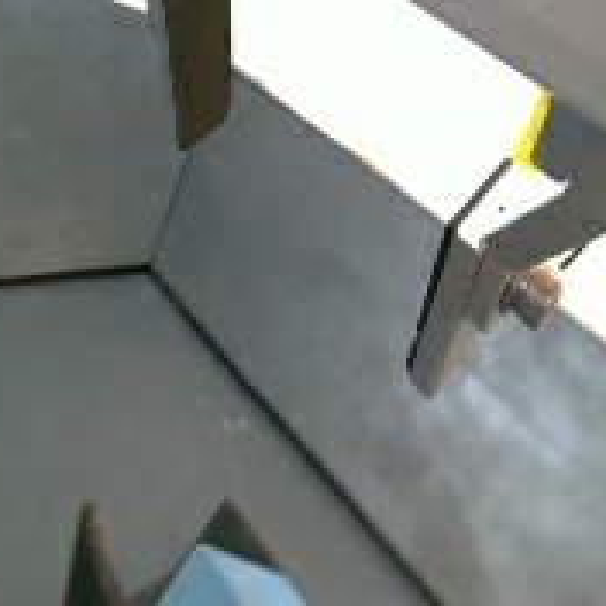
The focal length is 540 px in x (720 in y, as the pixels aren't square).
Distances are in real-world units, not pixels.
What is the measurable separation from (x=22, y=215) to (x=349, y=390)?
0.29 meters

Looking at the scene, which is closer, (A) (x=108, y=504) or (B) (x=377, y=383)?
(A) (x=108, y=504)

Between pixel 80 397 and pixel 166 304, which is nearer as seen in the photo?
pixel 80 397

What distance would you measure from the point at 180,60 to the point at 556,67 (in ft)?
0.34

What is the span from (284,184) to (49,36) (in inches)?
9.36

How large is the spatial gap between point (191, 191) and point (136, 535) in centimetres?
31.9

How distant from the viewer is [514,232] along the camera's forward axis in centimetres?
9.3

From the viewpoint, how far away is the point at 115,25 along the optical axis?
1.749 ft

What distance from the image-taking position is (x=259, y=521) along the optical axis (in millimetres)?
364

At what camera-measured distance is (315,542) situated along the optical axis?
0.37 metres

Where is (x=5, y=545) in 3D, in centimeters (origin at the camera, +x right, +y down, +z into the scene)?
(-15.9, 9.7, 27.2)

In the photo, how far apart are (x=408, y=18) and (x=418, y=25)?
0.046 feet

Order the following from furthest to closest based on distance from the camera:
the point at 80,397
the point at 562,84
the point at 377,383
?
the point at 377,383 > the point at 80,397 > the point at 562,84

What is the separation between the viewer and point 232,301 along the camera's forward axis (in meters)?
0.50

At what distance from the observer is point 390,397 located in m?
0.43

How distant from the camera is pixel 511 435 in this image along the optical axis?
40.5 centimetres

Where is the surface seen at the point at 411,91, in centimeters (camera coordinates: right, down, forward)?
(12.0, -17.7, 61.9)

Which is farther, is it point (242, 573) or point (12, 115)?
point (12, 115)

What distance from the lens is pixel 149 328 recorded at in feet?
1.55

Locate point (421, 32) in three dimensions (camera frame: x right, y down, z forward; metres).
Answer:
(0.130, -0.223, 0.612)

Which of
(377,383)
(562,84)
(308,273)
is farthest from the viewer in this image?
(308,273)

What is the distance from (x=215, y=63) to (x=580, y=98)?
0.358 ft

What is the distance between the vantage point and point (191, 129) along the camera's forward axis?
0.511ft
